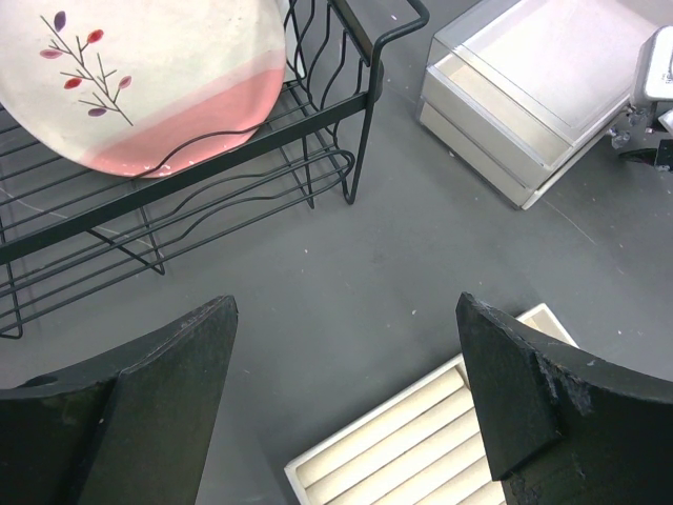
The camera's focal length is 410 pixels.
(1) Are my finger tips less than 100 millimetres off from the beige ridged tray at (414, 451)? (Y/N)
Solution: N
(2) Are my finger tips less than 600 millimetres off from the plate at (116, 83)? (Y/N)
Solution: Y
